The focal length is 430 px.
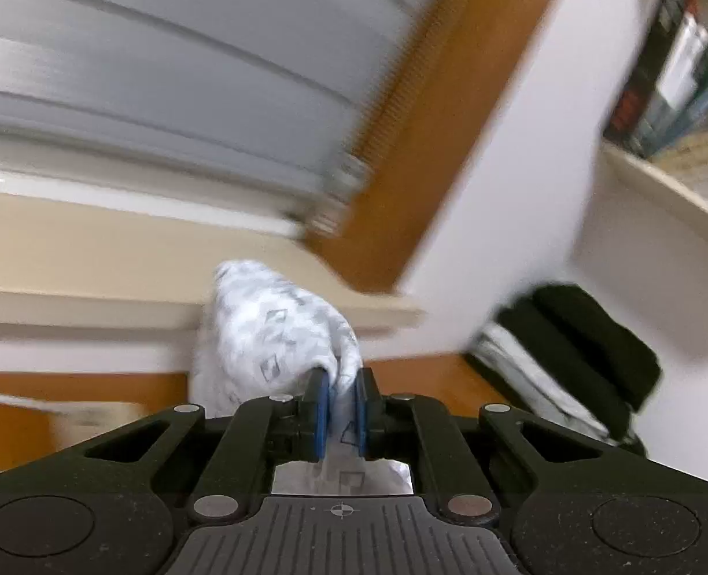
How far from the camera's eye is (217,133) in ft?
1.130

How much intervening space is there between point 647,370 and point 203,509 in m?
0.862

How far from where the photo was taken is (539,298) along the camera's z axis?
75.0 centimetres

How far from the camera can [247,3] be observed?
0.286m

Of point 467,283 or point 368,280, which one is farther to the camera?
point 467,283

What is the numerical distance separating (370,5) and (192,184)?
242 mm

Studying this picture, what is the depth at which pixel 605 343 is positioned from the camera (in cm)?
65.5

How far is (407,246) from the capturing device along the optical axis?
464mm

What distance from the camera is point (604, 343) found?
0.657 meters

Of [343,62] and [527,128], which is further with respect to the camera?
[527,128]

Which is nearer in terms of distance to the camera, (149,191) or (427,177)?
(149,191)

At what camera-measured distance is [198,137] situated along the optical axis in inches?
13.17

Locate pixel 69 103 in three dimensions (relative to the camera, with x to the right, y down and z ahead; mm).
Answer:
(-208, -133, 247)

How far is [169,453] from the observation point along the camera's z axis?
0.236 ft

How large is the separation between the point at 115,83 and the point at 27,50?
0.255 feet

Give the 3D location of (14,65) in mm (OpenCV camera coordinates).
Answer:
(-236, -153, 202)

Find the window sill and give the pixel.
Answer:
(102,277)

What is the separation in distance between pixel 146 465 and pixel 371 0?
1.359 ft
